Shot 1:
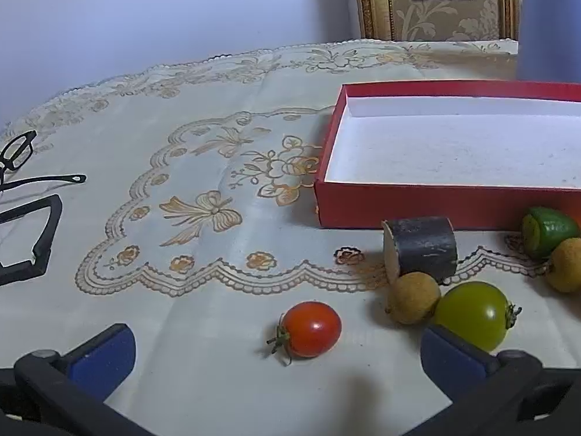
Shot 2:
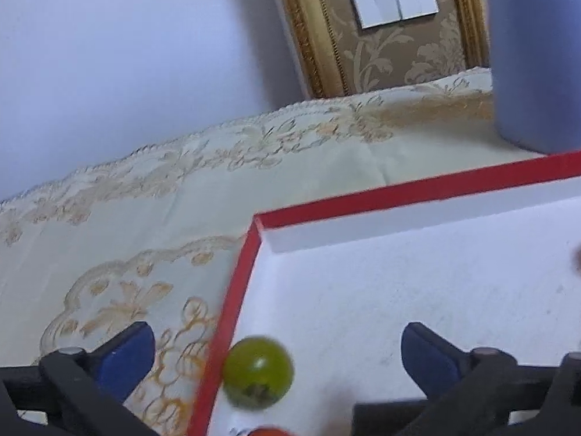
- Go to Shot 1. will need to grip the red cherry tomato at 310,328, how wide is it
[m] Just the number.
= 0.027
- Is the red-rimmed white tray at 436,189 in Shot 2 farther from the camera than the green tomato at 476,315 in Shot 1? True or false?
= True
